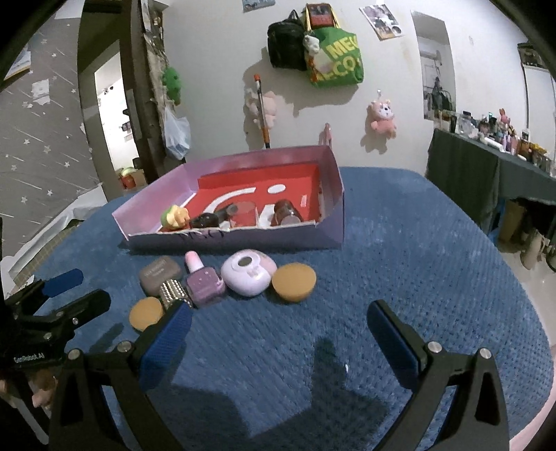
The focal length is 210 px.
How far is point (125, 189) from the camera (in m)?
3.552
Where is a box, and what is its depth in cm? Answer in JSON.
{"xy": [138, 218], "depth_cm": 30.0}
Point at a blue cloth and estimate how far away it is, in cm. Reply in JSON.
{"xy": [267, 375], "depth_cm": 12.6}
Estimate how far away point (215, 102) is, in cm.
118.4
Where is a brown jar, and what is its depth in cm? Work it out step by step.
Position in the image: (286, 213)
Opposite edges: (274, 213), (297, 210)
Apparent span = √((297 − 274)² + (213 − 210)²) = 23 px
Real span ≈ 2.8 cm
Depth = focal length × real span ÷ apparent span = 210 × 2.8 ÷ 23 = 25.6 cm
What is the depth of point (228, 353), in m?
0.143
